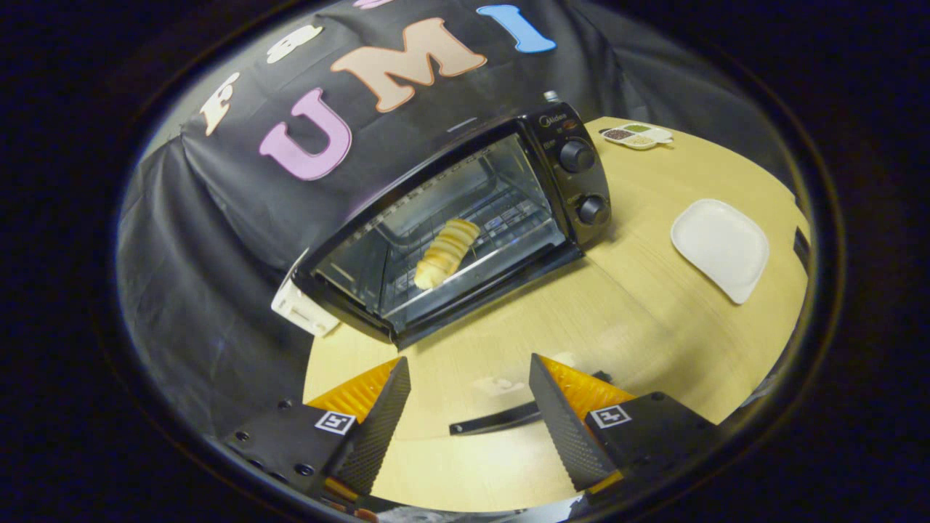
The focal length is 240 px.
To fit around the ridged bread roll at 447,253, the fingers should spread 4 cm.
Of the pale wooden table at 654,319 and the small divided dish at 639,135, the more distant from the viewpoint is the small divided dish.
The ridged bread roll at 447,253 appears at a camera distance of 25 cm.
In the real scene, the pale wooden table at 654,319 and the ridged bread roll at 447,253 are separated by 23 cm, point to point.
